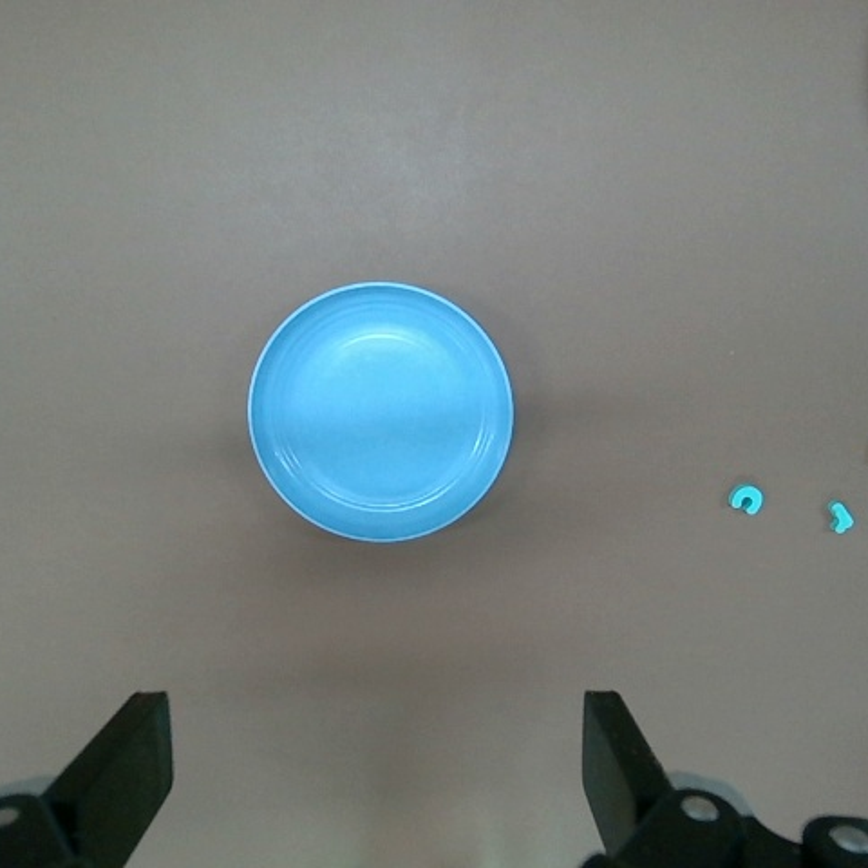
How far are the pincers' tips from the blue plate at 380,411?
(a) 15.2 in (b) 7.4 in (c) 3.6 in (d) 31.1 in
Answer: a
